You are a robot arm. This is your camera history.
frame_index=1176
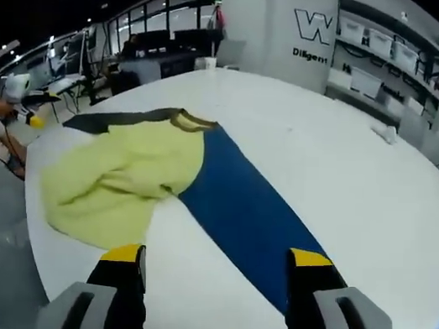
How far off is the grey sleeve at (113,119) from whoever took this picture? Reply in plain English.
455 millimetres, roughly.
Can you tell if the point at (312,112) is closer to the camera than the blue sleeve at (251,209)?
no
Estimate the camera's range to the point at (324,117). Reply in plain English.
Its depth is about 544 millimetres.
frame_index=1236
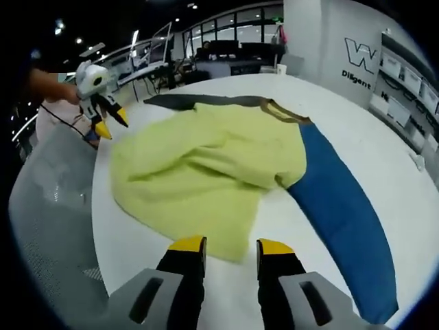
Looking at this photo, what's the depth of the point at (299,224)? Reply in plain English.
I'd estimate 145 millimetres.
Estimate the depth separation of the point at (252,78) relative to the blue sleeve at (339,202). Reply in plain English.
Looks like 486 millimetres.
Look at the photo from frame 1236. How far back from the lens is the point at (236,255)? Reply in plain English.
The camera is 124 millimetres from the point at (236,255).
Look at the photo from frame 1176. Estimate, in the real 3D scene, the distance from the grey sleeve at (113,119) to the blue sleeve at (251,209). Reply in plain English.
Just about 463 millimetres.
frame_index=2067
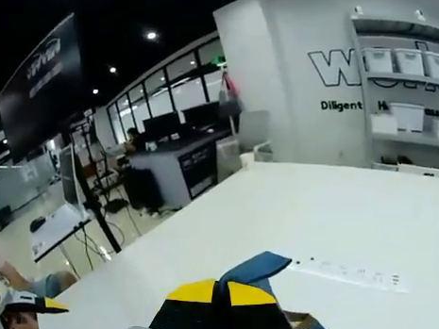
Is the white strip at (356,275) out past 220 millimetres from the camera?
yes
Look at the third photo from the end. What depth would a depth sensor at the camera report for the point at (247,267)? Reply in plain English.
Roughly 184 millimetres.
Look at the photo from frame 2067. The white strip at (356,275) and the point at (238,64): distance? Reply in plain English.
~2575 millimetres
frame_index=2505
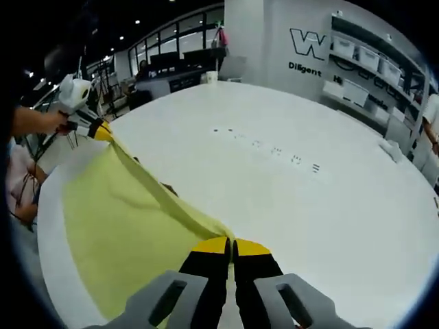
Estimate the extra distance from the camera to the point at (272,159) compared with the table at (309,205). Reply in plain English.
by 74 millimetres
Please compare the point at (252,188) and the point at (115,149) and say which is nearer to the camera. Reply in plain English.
Closer: the point at (252,188)
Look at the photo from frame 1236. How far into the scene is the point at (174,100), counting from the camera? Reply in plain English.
It's roughly 425 millimetres from the lens.
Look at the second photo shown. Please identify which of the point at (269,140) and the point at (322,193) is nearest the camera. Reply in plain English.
I'd say the point at (322,193).
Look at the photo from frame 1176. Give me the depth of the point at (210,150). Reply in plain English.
345 millimetres.
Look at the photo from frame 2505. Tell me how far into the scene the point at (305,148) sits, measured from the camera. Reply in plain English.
Its depth is about 284 millimetres.
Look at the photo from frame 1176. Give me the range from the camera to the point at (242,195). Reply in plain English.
It's roughly 266 millimetres from the lens.
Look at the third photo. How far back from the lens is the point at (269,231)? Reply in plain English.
499 millimetres or so.
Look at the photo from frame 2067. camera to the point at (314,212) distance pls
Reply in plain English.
Looks like 529 millimetres.
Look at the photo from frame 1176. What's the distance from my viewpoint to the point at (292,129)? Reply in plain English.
Estimated at 445 millimetres.
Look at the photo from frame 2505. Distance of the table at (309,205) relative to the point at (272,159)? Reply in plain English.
About 111 millimetres, straight-line.
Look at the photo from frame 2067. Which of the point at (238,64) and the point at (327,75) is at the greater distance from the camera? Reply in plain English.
The farther one is the point at (238,64).
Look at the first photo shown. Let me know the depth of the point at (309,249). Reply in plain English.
198 millimetres or so.
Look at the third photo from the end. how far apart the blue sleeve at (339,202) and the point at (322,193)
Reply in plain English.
Estimated: 33 millimetres.
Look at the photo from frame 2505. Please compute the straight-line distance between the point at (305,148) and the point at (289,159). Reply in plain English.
Around 68 millimetres.
